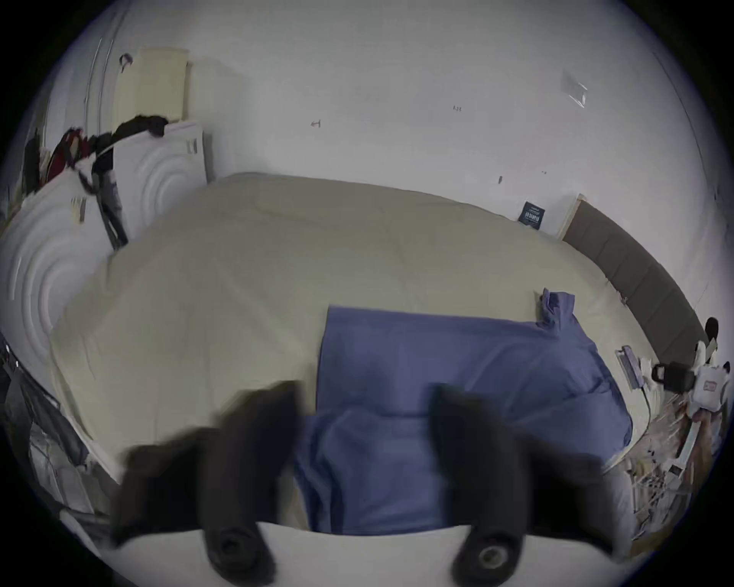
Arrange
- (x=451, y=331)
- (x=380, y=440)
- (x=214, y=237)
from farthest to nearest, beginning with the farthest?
(x=214, y=237)
(x=451, y=331)
(x=380, y=440)

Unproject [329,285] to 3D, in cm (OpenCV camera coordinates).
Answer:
(-6.4, -1.5, 36.0)

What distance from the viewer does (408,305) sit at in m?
0.352

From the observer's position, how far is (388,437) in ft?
0.661

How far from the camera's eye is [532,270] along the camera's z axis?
547 mm

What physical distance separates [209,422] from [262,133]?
1.205 metres

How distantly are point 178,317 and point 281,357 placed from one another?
0.204 metres

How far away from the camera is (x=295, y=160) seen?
917 millimetres

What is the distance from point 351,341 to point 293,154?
3.402 feet

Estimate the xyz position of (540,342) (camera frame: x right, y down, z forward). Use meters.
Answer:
(0.325, 0.090, 0.315)

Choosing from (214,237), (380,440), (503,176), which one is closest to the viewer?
(380,440)

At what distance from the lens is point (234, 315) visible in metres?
0.289

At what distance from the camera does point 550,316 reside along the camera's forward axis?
14.45 inches

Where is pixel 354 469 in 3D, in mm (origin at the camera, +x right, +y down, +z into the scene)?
(-13, 174, 170)

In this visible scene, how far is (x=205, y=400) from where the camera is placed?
0.639 feet

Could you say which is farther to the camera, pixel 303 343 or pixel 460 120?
pixel 460 120

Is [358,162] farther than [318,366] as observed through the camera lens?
Yes

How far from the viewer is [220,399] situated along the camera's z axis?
0.201 meters

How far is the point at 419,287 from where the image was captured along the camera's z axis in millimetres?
390

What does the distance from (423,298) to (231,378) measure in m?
0.320

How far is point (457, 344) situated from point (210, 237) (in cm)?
57.0

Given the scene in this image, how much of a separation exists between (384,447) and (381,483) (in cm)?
4.1
